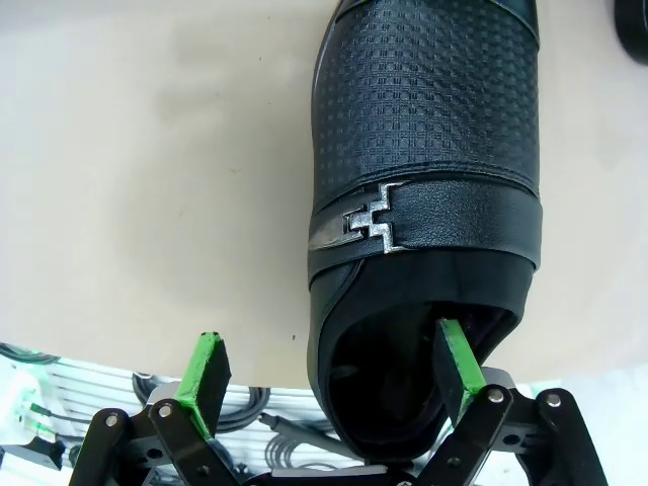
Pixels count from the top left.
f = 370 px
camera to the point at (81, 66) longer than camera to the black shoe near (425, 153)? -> yes
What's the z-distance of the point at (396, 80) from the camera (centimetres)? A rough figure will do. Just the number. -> 12
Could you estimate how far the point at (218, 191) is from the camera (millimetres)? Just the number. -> 180
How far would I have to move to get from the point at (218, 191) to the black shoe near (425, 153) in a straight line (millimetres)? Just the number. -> 110
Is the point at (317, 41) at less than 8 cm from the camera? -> no
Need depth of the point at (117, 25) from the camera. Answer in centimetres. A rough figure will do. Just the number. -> 13
